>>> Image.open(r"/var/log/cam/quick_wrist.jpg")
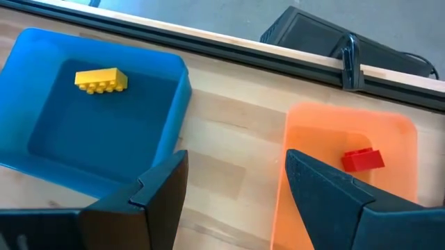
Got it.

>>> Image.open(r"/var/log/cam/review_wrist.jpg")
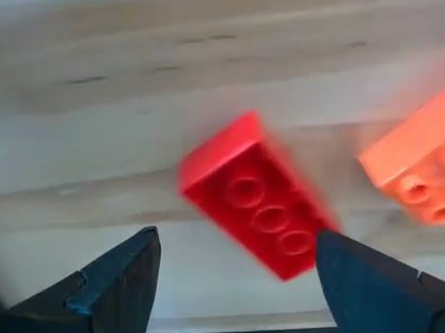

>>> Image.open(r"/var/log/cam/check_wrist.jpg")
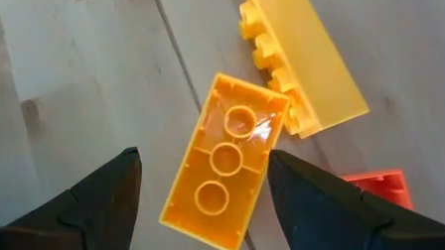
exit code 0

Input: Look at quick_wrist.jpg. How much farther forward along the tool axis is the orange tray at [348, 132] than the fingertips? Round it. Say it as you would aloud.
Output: Seventeen centimetres.
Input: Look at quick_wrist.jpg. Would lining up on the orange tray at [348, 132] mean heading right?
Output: Yep.
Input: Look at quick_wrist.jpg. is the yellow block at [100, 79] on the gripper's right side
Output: Nope.
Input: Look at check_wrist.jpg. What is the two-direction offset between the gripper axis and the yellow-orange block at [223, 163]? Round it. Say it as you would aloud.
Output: Right: one centimetre and down: one centimetre.
